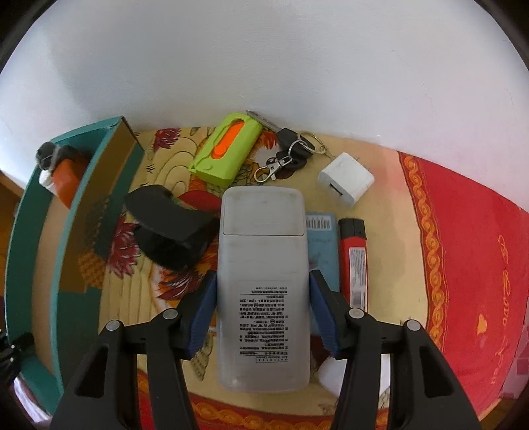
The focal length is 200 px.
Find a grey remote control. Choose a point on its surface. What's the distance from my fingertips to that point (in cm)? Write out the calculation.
Where the fingertips would meet: at (264, 278), depth ≈ 12.9 cm
Grey remote control: at (262, 264), depth ≈ 10.5 cm
Ahead = object depth − fingertip depth = 10.5 − 12.9 = -2.4 cm
Right of the fingertips ≈ -0.1 cm
Down from the fingertips ≈ -1.4 cm
Straight-line distance = √(ahead² + right² + down²) = √((-2.4)² + (-0.1)² + (-1.4)²) = 2.8 cm
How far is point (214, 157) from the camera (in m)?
0.160
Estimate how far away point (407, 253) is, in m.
0.143
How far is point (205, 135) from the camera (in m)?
0.192
